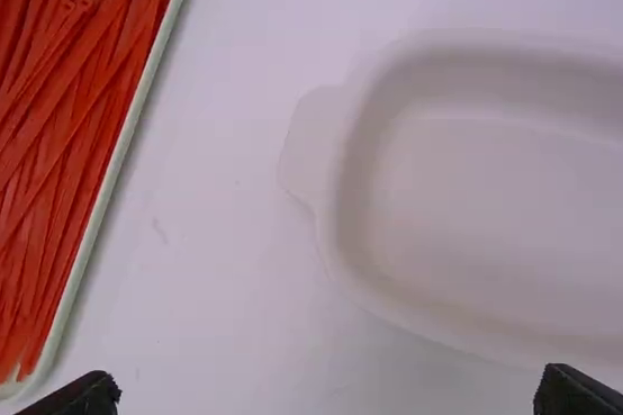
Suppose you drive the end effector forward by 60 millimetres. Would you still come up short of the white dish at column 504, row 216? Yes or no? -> yes
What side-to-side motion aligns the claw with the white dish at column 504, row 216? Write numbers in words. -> ninety-three millimetres to the right
